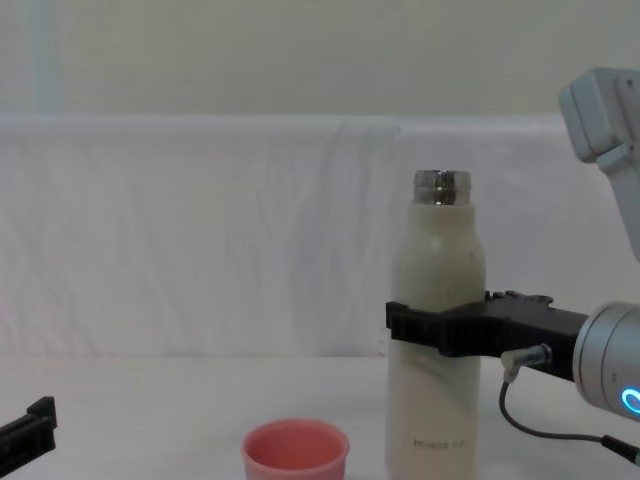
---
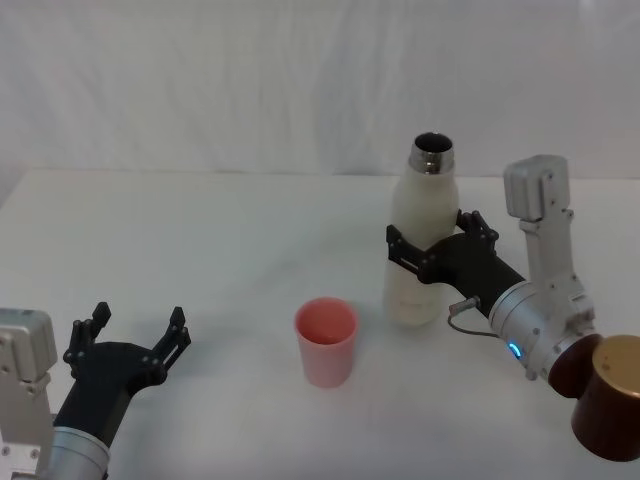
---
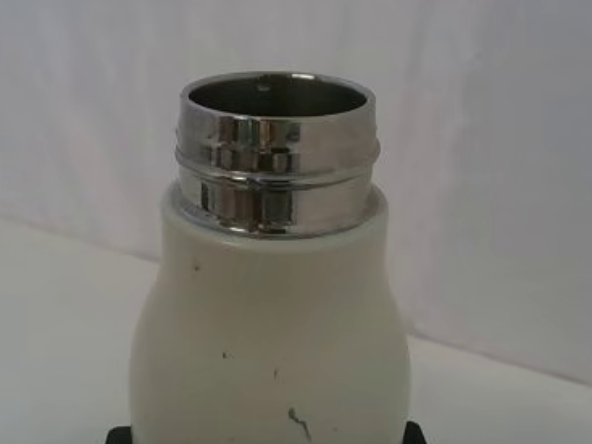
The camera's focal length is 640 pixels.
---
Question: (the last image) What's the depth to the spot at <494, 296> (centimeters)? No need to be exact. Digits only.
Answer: 44

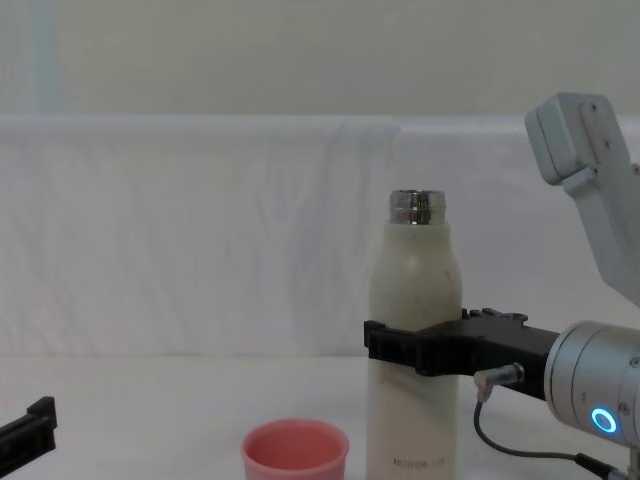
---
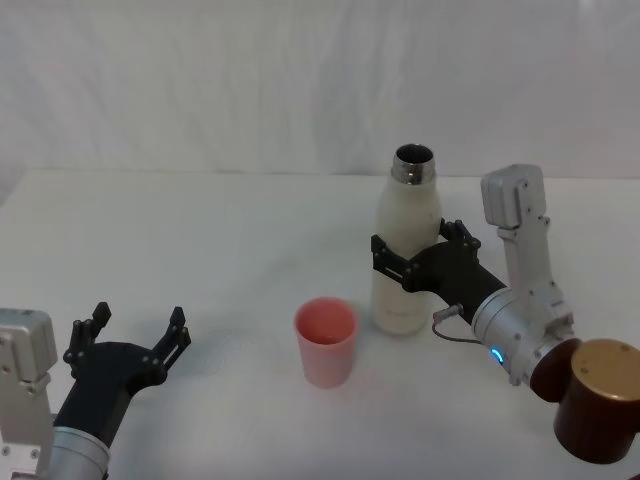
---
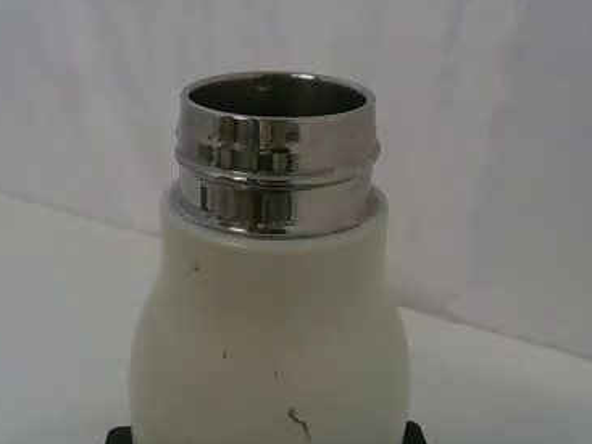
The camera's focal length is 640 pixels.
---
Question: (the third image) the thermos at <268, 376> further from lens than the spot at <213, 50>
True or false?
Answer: false

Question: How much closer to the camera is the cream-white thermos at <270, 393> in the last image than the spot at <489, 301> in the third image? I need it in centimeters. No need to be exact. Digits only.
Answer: 32

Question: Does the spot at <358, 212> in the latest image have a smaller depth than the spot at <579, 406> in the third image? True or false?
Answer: true

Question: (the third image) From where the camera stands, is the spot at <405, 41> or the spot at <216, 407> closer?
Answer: spot at <216, 407>

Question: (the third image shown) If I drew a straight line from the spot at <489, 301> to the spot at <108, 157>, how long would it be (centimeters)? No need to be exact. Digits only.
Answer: 33

